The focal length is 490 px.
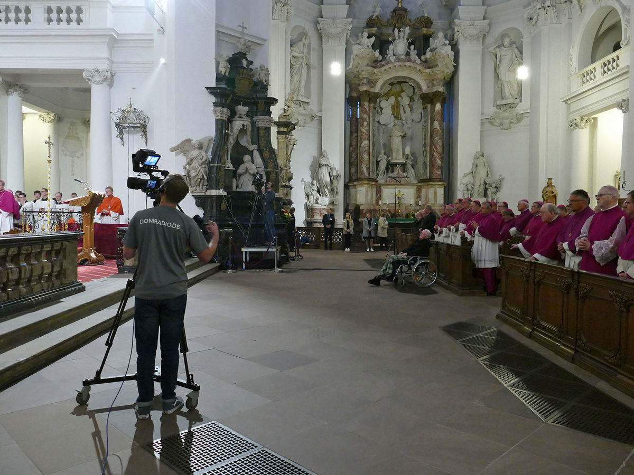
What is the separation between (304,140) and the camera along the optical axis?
891 inches

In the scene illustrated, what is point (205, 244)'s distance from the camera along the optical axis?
3.55 m

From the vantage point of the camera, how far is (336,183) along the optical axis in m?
22.5

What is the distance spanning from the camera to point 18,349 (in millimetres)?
4672

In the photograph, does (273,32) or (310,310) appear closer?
(310,310)

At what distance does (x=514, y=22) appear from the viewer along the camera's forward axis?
22.0 m

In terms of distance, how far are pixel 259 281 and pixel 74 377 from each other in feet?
20.8

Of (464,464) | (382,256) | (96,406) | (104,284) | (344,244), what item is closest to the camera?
(464,464)

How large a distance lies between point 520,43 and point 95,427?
23.8 metres

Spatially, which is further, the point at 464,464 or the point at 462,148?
the point at 462,148

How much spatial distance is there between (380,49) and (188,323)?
21233 mm

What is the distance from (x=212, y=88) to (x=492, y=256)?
8.67m

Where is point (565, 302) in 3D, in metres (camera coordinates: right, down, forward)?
(2.73, 0.71, 5.36)

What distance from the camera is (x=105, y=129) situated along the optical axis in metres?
16.1

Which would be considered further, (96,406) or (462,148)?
(462,148)

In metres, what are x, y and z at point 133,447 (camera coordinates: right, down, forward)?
(-1.17, 1.34, 3.10)

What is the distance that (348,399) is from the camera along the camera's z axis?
396 centimetres

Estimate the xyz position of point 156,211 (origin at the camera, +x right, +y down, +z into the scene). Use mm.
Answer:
(-1137, -185, 3453)

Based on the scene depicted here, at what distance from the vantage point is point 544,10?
20.1 meters

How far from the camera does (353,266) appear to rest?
13.9m

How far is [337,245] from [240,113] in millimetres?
8894

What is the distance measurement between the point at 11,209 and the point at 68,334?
7.65 metres

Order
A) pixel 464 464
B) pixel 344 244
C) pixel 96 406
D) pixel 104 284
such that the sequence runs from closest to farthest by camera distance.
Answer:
pixel 464 464 < pixel 96 406 < pixel 104 284 < pixel 344 244
